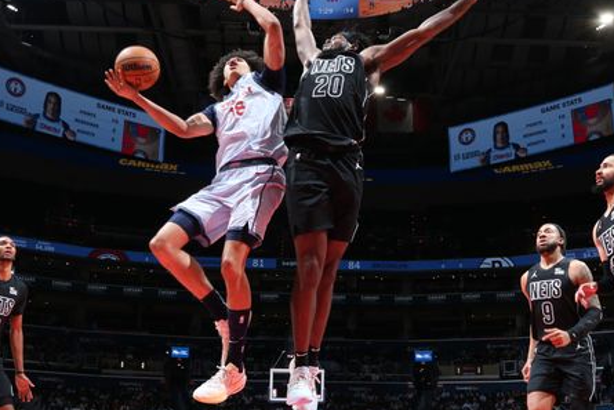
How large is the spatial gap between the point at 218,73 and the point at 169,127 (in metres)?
0.58

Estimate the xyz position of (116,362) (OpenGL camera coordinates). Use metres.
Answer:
(-7.79, -6.42, -33.05)

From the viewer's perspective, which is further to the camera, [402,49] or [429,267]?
[429,267]

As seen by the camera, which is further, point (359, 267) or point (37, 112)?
point (359, 267)

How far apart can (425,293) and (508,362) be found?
5.13 metres

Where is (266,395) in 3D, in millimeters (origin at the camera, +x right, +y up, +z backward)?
(-1659, -7869, -33502)

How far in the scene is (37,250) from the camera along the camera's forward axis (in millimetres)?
31890

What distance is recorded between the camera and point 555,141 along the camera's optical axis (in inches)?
1022

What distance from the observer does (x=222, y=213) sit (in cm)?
498

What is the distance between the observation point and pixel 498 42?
2147 cm

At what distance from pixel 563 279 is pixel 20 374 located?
4593 millimetres

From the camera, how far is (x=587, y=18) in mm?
21886

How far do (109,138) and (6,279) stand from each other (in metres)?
20.8

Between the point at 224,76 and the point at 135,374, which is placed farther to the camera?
the point at 135,374

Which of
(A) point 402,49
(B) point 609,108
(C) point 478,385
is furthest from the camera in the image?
(C) point 478,385

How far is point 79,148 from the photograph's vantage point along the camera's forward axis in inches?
1289

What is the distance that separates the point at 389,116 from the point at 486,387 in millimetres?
14089

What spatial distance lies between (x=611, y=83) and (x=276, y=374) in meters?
16.7

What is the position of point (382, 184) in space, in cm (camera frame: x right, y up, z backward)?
(336, 93, -3548)

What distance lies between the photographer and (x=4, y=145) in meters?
31.4

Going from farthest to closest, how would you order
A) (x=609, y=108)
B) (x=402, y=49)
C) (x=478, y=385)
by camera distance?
(x=478, y=385) > (x=609, y=108) > (x=402, y=49)

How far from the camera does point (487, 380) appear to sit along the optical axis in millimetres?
32413

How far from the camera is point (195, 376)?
33.0m
